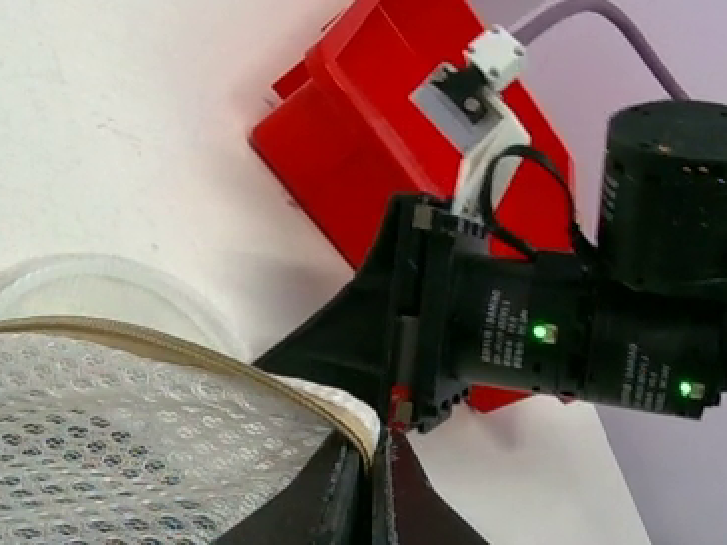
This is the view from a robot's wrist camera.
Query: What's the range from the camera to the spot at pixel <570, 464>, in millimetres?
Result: Approximately 671 millimetres.
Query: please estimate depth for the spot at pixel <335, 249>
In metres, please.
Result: Approximately 0.519 metres.
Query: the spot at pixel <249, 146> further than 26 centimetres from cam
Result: Yes.
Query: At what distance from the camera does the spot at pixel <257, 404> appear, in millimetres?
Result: Approximately 159 millimetres.
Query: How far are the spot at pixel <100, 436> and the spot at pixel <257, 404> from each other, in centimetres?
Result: Approximately 3.6 centimetres.
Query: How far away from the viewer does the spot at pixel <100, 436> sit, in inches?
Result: Approximately 6.5 inches.
